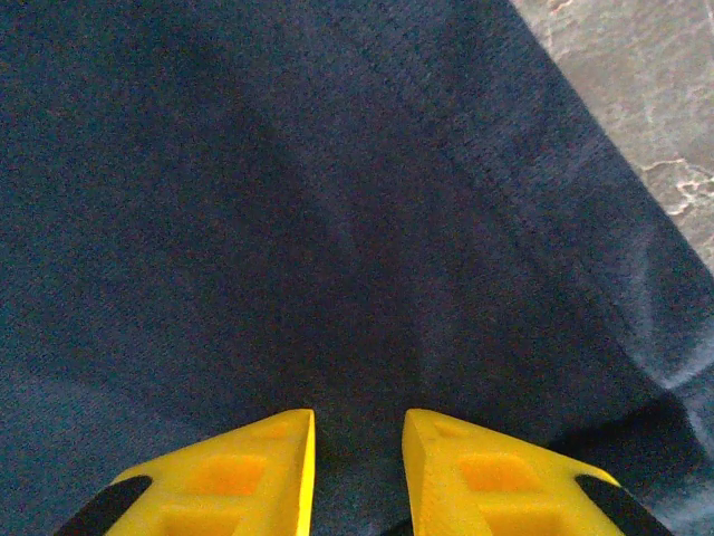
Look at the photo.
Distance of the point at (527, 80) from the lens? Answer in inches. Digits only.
3.0

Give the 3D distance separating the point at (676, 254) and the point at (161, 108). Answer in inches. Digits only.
3.9

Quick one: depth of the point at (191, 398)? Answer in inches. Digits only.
3.8

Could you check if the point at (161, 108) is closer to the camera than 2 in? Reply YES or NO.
NO

